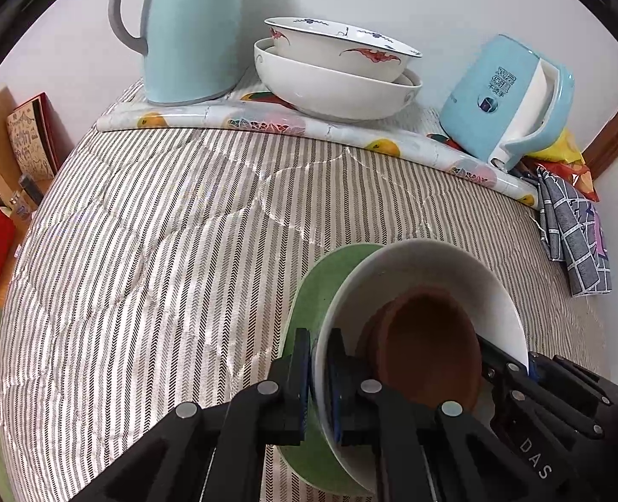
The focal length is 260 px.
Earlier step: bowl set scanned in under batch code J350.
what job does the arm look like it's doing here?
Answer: It seems to be stacking or unstacking the bowls and plate.
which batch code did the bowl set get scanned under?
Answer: Batch code J350
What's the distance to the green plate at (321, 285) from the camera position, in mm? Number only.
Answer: 133
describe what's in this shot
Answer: A black gripper is at a white bowl with a brown bowl inside, over a green plate on a striped quilted cloth, with more white bowls and light blue containers at the back.
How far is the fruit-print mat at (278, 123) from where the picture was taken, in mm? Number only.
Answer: 231
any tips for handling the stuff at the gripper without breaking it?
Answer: Grip the white bowl's rim gently and keep it level so the brown bowl inside doesn't tip out.
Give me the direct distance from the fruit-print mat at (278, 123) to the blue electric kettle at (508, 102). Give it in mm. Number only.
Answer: 290
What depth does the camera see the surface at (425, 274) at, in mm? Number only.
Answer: 129
